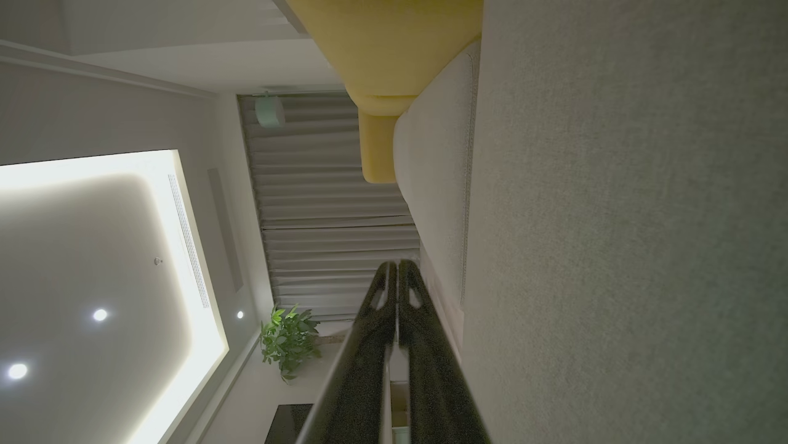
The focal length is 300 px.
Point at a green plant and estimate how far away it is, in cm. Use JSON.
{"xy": [288, 333], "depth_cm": 343.7}
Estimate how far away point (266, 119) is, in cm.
299.1
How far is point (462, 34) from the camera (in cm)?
55.7
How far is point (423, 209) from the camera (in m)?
0.923
